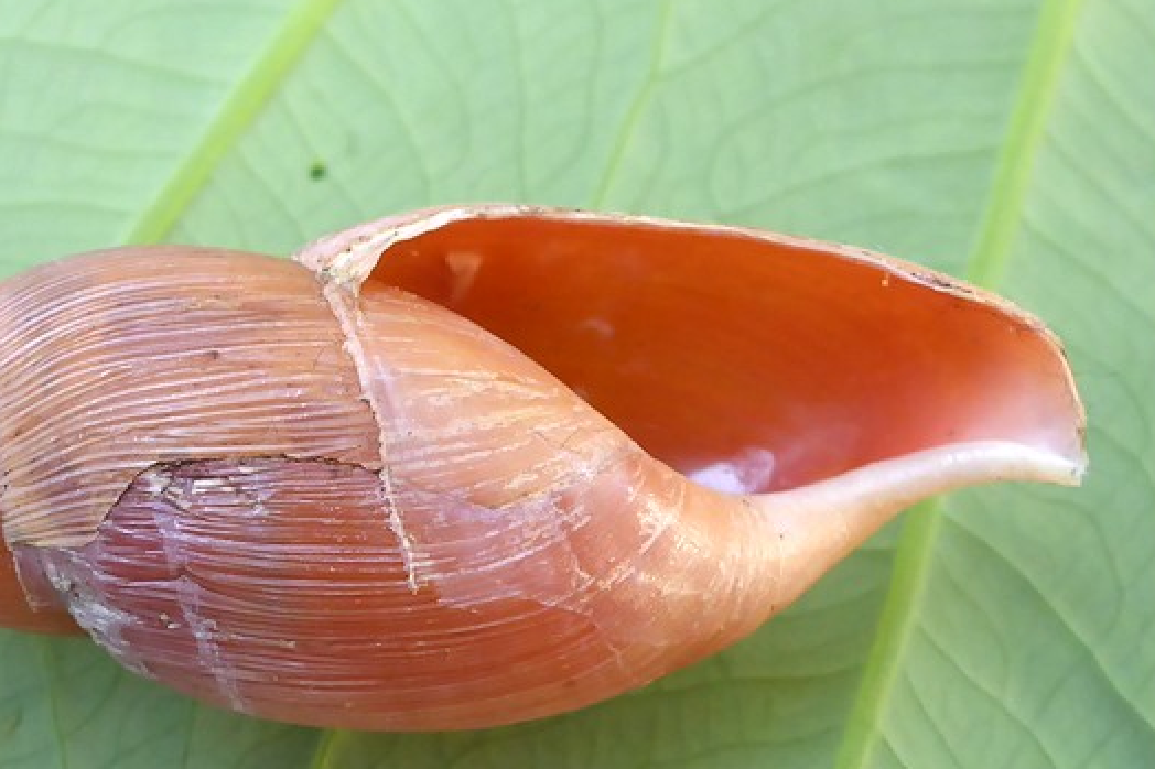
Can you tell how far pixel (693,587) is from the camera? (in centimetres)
8.1 cm
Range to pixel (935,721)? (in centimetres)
9.1 cm
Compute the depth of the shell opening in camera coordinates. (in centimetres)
9.0 cm
